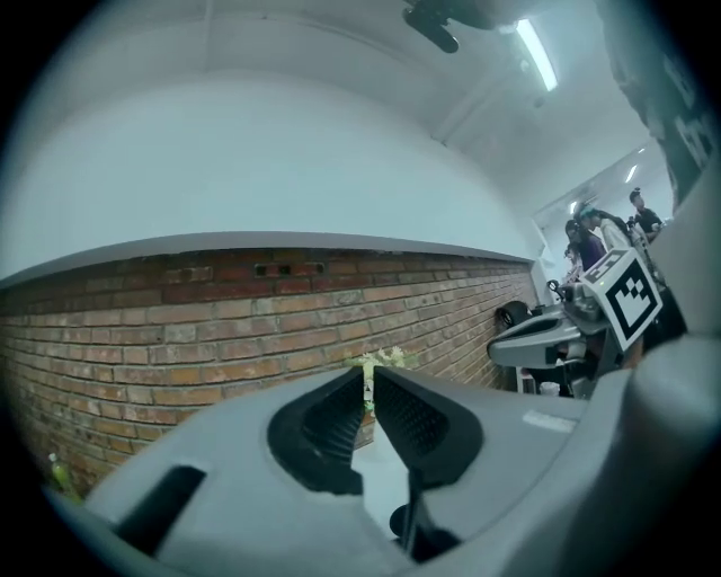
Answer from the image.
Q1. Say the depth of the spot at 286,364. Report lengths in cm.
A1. Depth: 44.4 cm.

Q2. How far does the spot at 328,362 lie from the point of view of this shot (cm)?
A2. Maybe 49.8 cm.

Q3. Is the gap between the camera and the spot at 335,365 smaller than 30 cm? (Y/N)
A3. N

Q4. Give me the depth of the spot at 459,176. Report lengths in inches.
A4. It's 47.8 in away.

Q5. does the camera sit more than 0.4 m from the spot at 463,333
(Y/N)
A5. Y

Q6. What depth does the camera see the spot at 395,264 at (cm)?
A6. 74.5 cm.

